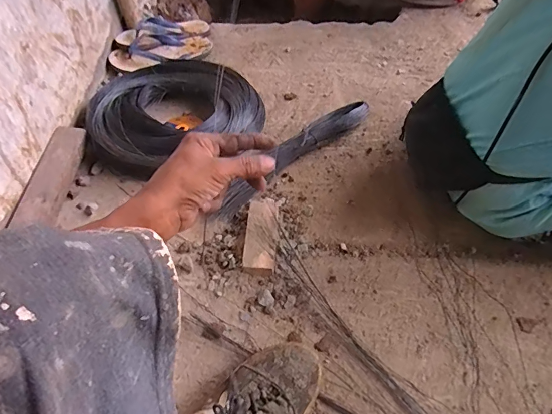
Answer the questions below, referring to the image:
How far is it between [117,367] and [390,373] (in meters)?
0.48

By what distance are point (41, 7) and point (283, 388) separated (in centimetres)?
77.0

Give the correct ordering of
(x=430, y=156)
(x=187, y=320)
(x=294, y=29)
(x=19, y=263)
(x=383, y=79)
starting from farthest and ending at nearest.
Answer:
(x=294, y=29), (x=383, y=79), (x=430, y=156), (x=187, y=320), (x=19, y=263)

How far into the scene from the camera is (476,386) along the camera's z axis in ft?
1.92

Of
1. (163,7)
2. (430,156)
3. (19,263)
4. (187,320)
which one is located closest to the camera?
(19,263)

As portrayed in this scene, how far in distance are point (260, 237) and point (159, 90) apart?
0.45 m

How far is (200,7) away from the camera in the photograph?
168.9 cm

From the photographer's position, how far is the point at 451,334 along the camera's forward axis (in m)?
0.63

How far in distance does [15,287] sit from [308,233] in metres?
0.59

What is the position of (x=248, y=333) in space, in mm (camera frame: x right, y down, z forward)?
(-44, 202, 634)

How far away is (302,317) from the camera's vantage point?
2.125ft

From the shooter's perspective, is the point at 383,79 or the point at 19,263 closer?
the point at 19,263

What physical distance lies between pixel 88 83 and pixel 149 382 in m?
0.83

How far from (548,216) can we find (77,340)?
66.8 centimetres

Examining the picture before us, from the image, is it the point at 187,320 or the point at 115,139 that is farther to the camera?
the point at 115,139

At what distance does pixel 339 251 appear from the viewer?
72.1cm

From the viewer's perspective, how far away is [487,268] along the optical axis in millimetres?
693

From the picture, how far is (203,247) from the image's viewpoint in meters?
0.72

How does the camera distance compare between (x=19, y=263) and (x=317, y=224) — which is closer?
(x=19, y=263)

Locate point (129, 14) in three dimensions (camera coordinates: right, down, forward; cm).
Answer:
(-37.2, -49.0, 101.4)

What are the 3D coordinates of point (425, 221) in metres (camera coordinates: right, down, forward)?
(0.280, 0.027, 0.747)

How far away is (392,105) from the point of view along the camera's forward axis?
0.94 m

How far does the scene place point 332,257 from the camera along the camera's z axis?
2.341 ft
